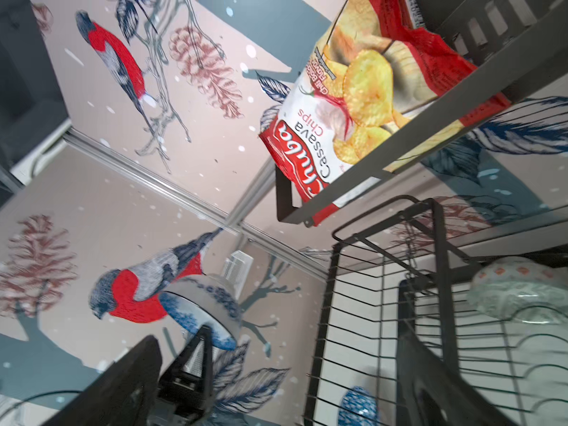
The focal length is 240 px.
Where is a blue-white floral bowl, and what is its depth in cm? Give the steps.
Location: (196, 299)
Opposite edges: (178, 279), (238, 335)
Apparent span = √((238 − 178)² + (335 − 279)²) = 82 px
Real span ≈ 9.8 cm
Depth = focal length × real span ÷ apparent span = 240 × 9.8 ÷ 82 = 28.7 cm
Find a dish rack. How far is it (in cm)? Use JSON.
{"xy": [537, 382], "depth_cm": 30.8}
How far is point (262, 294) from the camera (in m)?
0.819
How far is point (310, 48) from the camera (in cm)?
35.6
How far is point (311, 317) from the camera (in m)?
0.868
